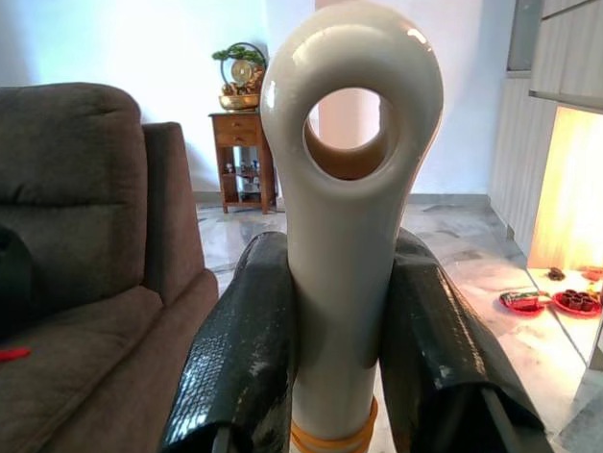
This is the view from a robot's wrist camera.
**Question:** Depth reading at the spot at column 321, row 381?
**Answer:** 8.4 centimeters.

**Question:** How far from the spot at column 102, row 227 is the spot at column 429, row 256?
**Answer:** I get 81.6 centimeters.

**Question:** Find the distance between the spot at column 365, row 307 and the camera.
**Answer:** 7.3 centimeters, roughly.

**Question:** In this picture, how far from the camera is the spot at column 102, row 227?
**Answer:** It's about 78.3 centimeters away.

**Question:** Say the depth of the spot at column 429, row 256.
**Answer:** Around 8.9 centimeters.

**Question:** If you measured straight from the spot at column 321, row 381 to the spot at column 567, row 420 with a ruler, what would you get?
**Answer:** ~140.2 centimeters

